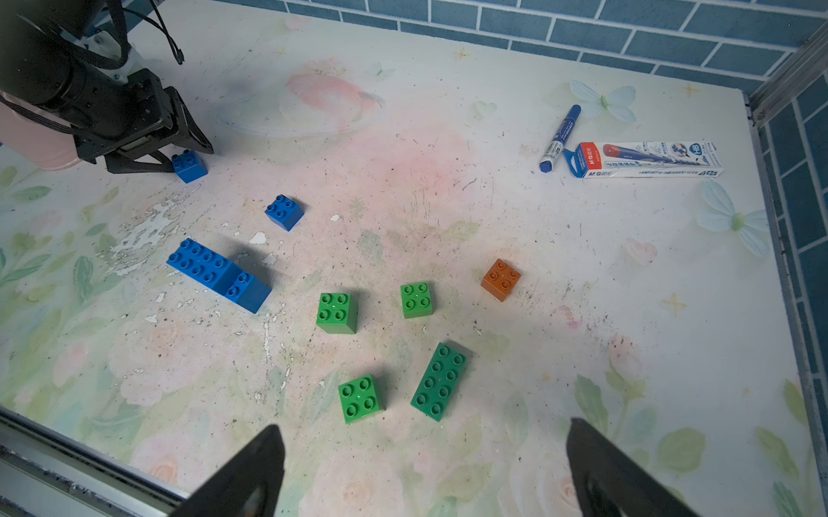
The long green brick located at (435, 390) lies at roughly 0.28 meters from the camera.
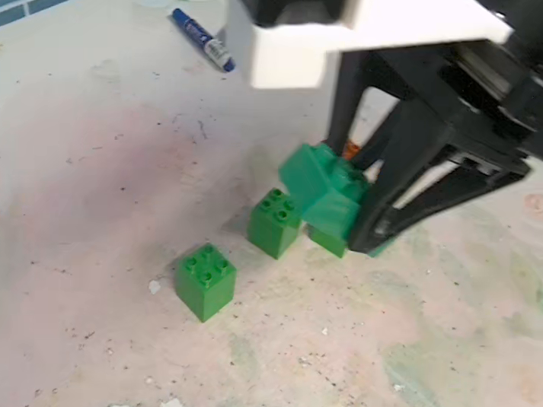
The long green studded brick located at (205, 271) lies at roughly 0.37 meters from the camera.
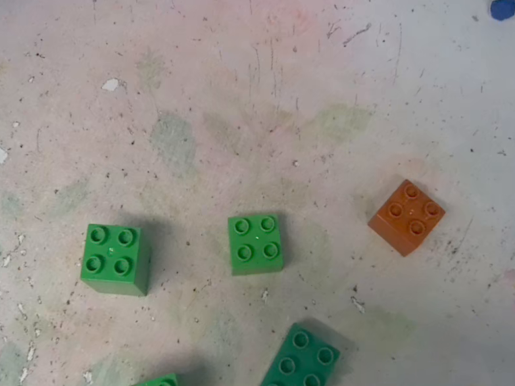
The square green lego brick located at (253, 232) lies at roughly 0.28 meters from the camera.
